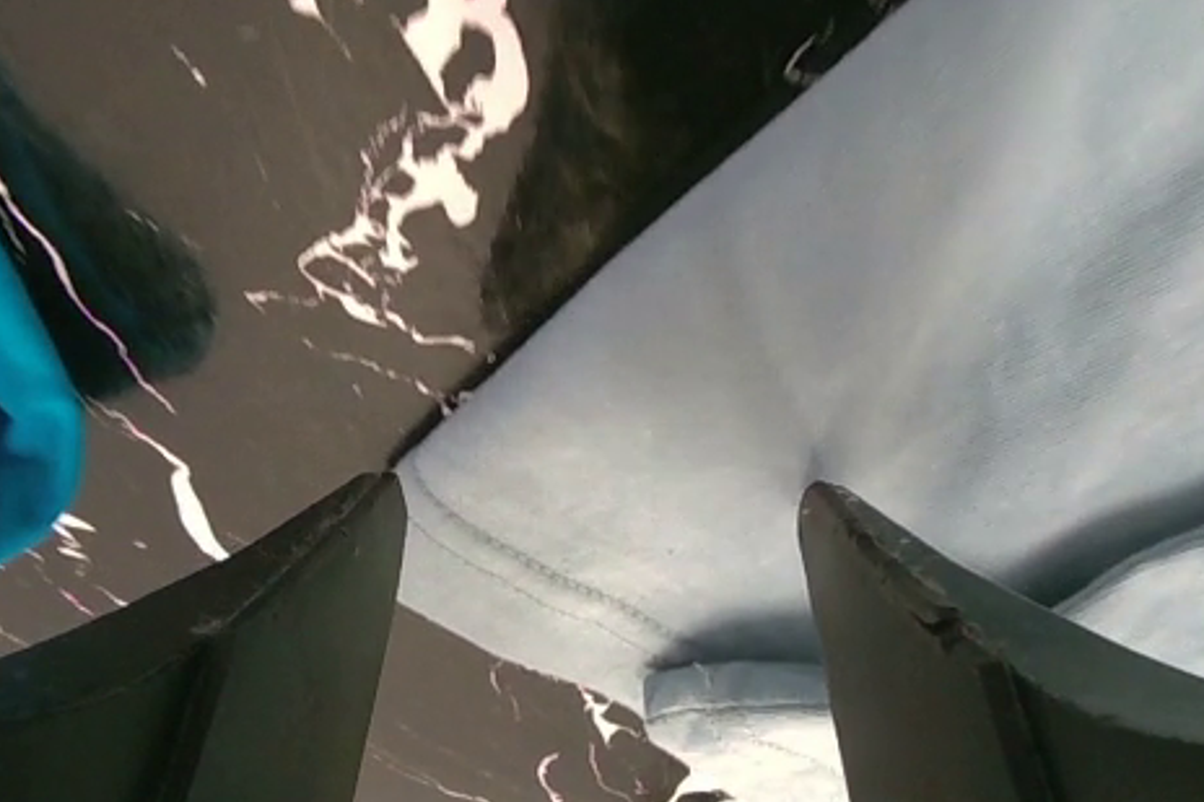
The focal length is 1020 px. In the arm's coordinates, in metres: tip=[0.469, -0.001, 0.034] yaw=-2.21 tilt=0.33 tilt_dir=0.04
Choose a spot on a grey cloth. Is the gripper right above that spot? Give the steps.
Grey cloth: pixel (1067, 281)
Going straight down, the gripper lands at: (618, 448)
Error right in the image ~ 0.058 m
Error up in the image ~ 0.037 m
Image right, in the arm's axes = (cos(yaw), sin(yaw)) = (cos(-2.21), sin(-2.21)) = (-0.597, -0.803)
Image up, in the arm's axes = (-sin(yaw), cos(yaw)) = (0.803, -0.597)
Move = error right * image right + error up * image up = 0.058 * (-0.597, -0.803) + 0.037 * (0.803, -0.597) = (-0.005, -0.069) m
New position = tip + move = (0.469, -0.001) + (-0.005, -0.069) = (0.464, -0.070) m
Length of the move = sqrt((-0.005)**2 + (-0.069)**2) = 0.069 m
Lined up (within 0.02 m)? 0.069 >= 0.02, so no
